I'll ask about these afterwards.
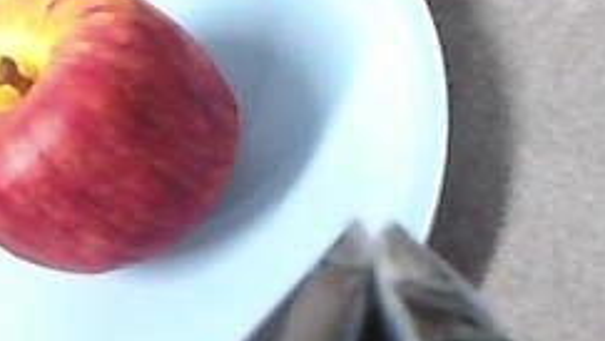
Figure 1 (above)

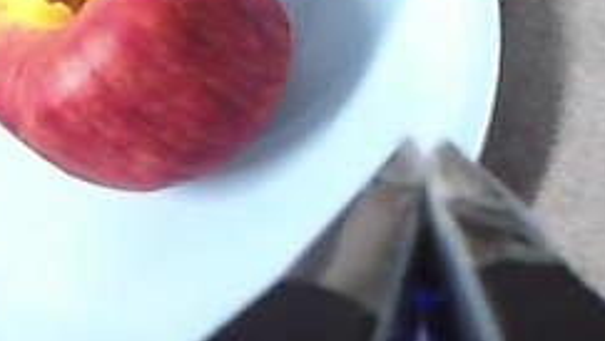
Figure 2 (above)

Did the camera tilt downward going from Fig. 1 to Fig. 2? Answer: Yes.
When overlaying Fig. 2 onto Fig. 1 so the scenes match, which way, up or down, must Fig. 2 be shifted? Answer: Down.
